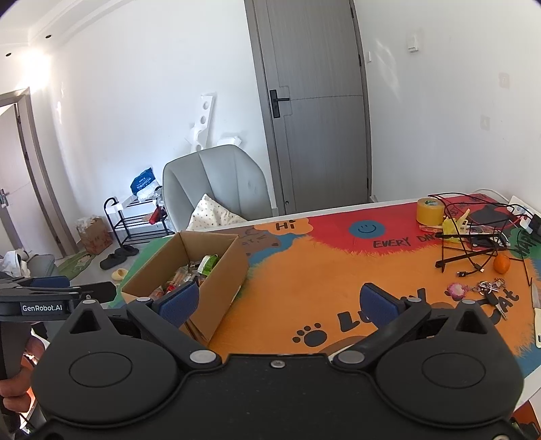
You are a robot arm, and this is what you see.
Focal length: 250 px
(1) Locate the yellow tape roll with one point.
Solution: (429, 210)
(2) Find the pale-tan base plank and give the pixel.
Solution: The camera can't see the pale-tan base plank from here.
